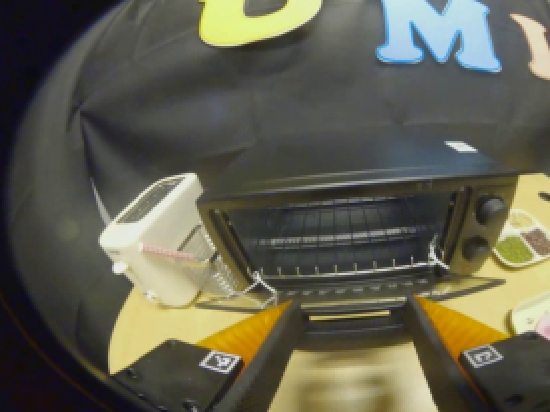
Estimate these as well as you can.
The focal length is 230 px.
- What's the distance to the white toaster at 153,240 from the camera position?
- 29.9 cm
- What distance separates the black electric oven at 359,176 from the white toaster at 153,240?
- 29.3 cm
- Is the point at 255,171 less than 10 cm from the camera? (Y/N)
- N
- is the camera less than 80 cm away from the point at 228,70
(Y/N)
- Y
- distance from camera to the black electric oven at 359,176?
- 19.2 cm
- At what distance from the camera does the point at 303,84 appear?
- 42.5 cm
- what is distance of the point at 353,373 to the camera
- 17.7 cm
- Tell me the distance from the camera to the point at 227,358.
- 7.5 cm
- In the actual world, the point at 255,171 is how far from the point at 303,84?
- 30.2 cm
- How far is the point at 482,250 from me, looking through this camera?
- 17.0 cm
